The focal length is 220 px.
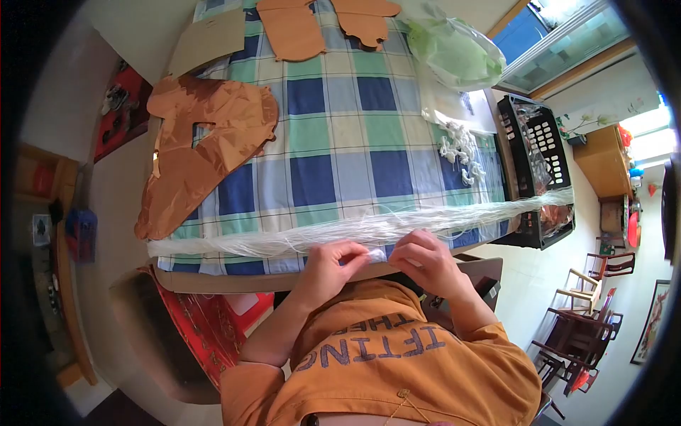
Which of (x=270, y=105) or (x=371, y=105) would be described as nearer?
(x=270, y=105)

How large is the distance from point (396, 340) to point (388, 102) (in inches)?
17.13

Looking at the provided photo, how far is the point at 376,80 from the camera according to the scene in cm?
41.1

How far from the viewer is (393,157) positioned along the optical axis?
0.405 meters

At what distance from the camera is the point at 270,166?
0.371m

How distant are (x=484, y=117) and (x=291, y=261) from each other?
562 millimetres

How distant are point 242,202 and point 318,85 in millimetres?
277

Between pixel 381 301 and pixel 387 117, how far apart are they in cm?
36.6

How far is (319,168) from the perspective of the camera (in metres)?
0.387

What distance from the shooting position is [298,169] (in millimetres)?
381

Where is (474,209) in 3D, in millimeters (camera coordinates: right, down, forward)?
(276, -5, 414)

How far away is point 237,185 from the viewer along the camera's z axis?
36.0 centimetres

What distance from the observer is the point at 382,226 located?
0.388 meters

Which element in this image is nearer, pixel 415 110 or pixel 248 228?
pixel 248 228

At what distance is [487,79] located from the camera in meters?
0.378

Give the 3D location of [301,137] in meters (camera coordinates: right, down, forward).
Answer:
(-0.081, -0.136, 0.379)

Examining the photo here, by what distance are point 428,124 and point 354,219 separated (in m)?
0.266

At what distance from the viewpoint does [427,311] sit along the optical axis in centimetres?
74.0

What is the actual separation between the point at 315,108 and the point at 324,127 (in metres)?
0.046

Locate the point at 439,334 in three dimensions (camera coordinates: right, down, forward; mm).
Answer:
(133, 174, 253)
